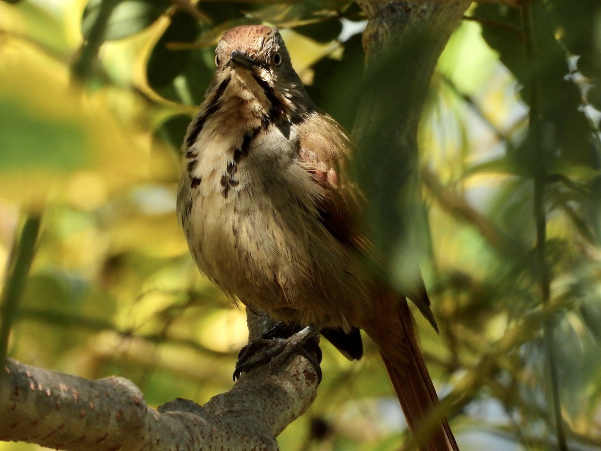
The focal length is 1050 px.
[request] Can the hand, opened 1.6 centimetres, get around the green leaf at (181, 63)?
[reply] no
